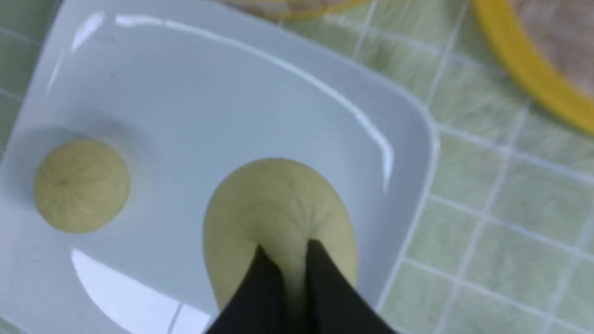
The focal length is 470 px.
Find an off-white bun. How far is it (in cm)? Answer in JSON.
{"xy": [81, 183], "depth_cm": 26.8}
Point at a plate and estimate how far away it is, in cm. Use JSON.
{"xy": [172, 78], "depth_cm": 29.0}
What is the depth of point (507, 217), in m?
0.255
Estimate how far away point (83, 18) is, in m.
0.290
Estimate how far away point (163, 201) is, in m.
0.294
